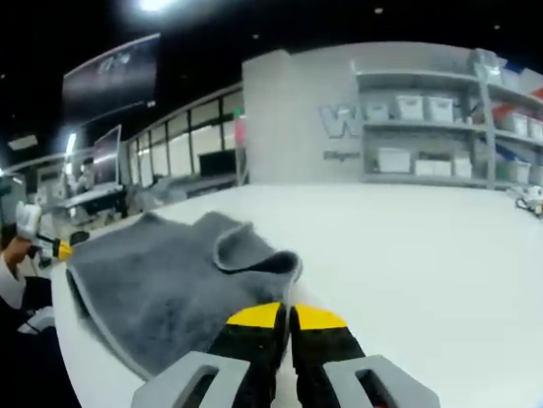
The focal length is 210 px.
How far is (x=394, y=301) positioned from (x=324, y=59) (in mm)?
3111

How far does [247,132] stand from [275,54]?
4.285 ft

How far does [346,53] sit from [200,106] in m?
3.133

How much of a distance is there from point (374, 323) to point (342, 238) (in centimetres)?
21.4

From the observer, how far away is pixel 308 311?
9.4 centimetres

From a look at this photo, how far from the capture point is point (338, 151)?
2599 mm

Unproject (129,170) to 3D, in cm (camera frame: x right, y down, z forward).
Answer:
(-402.0, -97.8, 487.3)

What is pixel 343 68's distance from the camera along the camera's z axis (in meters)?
2.283

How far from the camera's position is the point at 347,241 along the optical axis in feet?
1.115

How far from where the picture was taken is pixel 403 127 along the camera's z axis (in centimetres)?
209.7

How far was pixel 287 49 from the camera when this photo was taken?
2.479 meters

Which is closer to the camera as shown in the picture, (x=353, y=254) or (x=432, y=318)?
(x=432, y=318)

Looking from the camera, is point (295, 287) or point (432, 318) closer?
point (432, 318)

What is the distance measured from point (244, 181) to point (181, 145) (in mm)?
2348

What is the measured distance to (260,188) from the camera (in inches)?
44.39

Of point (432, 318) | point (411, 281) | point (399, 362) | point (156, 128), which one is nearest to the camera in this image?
point (399, 362)

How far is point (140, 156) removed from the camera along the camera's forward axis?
4.867m

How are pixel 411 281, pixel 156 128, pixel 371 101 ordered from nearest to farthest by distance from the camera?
pixel 411 281 → pixel 371 101 → pixel 156 128

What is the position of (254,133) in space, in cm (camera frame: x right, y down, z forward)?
(-25.4, -104.7, 298.6)

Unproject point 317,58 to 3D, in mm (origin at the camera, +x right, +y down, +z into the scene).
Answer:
(624, -2068, 2390)

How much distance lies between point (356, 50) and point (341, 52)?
214mm

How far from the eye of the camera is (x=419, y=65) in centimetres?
175.0

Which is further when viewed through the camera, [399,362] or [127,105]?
[127,105]
